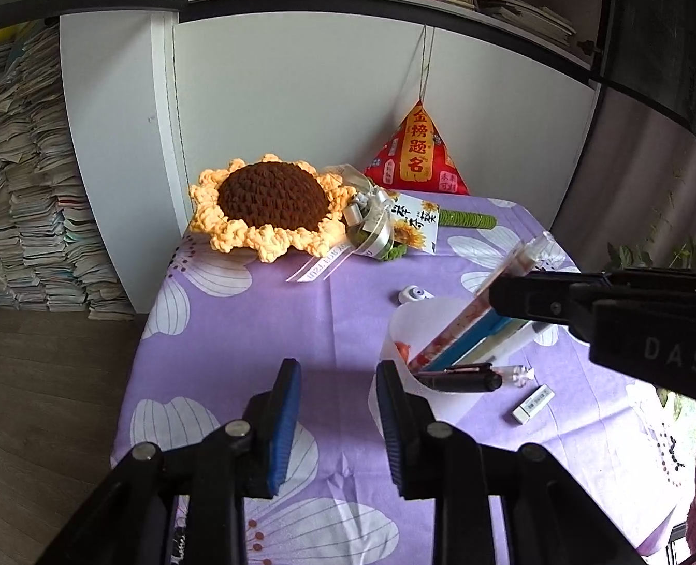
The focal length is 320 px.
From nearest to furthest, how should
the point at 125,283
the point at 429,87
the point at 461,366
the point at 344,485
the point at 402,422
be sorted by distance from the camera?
the point at 402,422, the point at 461,366, the point at 344,485, the point at 429,87, the point at 125,283

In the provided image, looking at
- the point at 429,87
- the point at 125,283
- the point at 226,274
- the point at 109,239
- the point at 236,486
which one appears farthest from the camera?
the point at 125,283

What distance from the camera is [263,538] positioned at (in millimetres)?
153

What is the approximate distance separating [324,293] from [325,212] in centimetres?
10.4

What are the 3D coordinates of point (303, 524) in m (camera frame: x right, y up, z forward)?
(-0.029, -0.161, 0.165)

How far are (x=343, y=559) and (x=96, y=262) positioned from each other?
0.997 m

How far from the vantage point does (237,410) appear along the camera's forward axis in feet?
0.732

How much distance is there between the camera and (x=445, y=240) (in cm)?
42.2

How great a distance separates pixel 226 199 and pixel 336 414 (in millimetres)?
260

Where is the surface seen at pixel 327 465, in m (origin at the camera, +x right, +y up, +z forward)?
(-0.015, -0.131, 0.199)

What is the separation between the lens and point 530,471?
0.193 ft

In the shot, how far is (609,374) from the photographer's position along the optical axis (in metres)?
0.269

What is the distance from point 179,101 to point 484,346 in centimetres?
68.8

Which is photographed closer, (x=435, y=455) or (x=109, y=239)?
(x=435, y=455)

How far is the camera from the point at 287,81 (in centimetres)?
53.4

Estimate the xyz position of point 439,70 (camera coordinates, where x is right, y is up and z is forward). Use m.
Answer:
(0.196, 0.454, 0.547)

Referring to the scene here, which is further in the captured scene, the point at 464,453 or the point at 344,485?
the point at 344,485

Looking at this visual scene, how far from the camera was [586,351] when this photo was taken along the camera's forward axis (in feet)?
0.971

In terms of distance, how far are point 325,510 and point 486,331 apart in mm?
157

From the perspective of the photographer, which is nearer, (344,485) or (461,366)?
(461,366)

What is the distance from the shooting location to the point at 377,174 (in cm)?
58.2

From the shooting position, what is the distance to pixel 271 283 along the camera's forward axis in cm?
33.2

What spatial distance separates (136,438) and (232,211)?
0.250m
